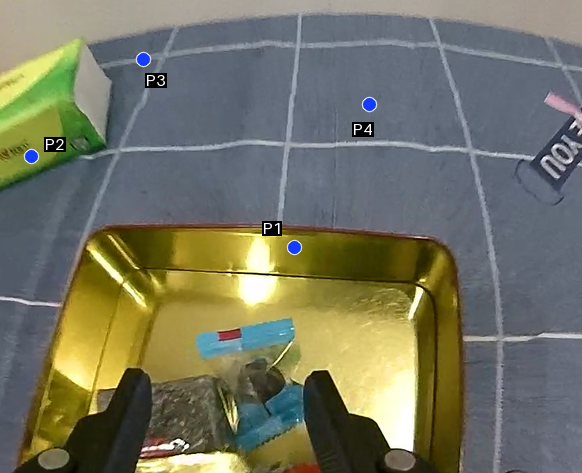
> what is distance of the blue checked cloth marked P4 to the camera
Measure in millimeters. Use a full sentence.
The distance between the camera and the blue checked cloth marked P4 comes out to 286 millimeters.
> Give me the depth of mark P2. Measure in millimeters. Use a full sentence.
The camera sees mark P2 at a depth of 272 millimeters.
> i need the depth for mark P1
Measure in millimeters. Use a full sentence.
In camera coordinates, mark P1 has a depth of 192 millimeters.
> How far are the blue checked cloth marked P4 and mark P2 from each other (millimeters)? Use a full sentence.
Between the blue checked cloth marked P4 and mark P2, the distance is 255 millimeters.
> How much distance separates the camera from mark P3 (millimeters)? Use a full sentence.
In camera coordinates, mark P3 has a depth of 354 millimeters.
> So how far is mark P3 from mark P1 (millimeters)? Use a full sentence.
Going straight from mark P3 to mark P1 covers 274 millimeters.
